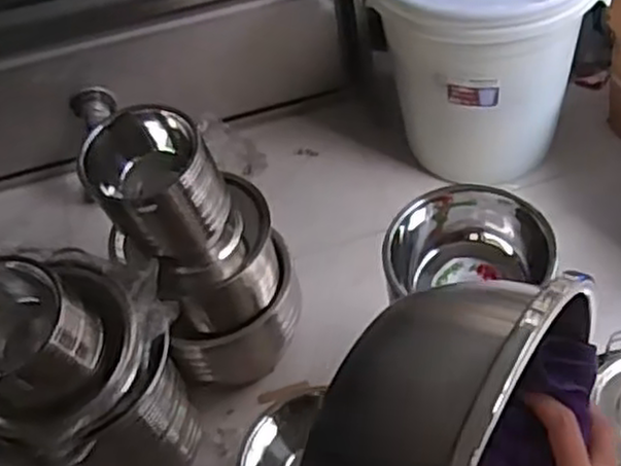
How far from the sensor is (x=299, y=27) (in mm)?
2028

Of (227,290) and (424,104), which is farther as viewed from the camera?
(424,104)

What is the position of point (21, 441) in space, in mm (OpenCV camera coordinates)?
(-453, 336, 1292)

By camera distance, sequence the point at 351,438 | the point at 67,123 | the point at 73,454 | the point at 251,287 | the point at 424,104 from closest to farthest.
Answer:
the point at 351,438 → the point at 73,454 → the point at 251,287 → the point at 424,104 → the point at 67,123

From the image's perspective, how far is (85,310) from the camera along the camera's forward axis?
1.23 metres

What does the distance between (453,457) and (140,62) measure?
1.87 meters

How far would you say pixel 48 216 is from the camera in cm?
216.9

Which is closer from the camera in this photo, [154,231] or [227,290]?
[154,231]

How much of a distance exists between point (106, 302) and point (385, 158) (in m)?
1.11

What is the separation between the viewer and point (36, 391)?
121.4 cm

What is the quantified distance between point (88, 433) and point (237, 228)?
450mm

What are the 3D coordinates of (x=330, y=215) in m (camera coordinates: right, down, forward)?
(0.060, -0.047, 2.114)

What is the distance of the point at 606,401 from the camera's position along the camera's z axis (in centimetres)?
129.5

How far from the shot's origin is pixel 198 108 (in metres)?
2.11

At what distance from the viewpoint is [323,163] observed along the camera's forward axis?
2178 millimetres

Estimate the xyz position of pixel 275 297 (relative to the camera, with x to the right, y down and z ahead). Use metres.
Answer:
(-0.066, 0.134, 1.578)

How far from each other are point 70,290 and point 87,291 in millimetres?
32

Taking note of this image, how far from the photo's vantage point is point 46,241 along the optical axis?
7.121 feet

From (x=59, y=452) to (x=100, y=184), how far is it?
43.3 cm

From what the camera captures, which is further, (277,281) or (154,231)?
(277,281)

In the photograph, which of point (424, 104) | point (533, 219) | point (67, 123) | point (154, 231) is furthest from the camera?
point (67, 123)

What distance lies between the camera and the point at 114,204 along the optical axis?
4.531ft

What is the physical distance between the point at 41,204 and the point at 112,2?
58.2 centimetres
